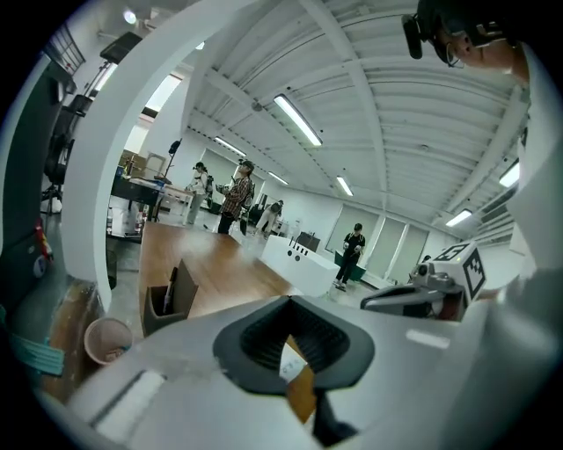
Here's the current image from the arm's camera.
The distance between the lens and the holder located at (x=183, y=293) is 0.18 m.
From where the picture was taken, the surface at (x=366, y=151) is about 2.18 m away.
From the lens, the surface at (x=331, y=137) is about 2.27 m away.
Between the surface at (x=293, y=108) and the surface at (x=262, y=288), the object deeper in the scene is the surface at (x=293, y=108).
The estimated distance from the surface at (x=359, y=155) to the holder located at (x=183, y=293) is 3.28 m.
